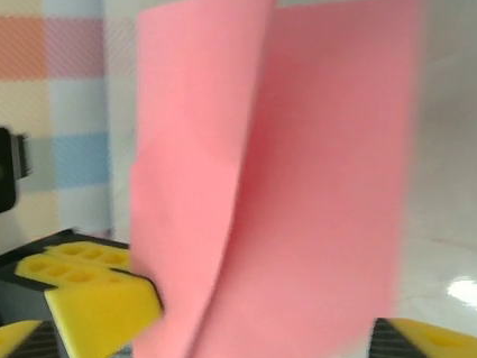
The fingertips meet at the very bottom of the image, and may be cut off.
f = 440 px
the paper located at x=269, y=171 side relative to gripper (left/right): right
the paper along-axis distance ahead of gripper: 2.2 in
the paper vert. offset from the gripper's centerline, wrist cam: up: 0.5 in
